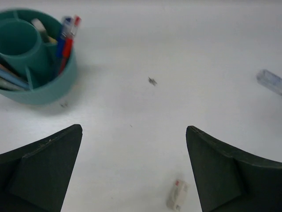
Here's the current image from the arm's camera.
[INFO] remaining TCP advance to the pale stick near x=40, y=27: 8 inches
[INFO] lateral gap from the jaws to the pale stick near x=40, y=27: Left: 6 inches
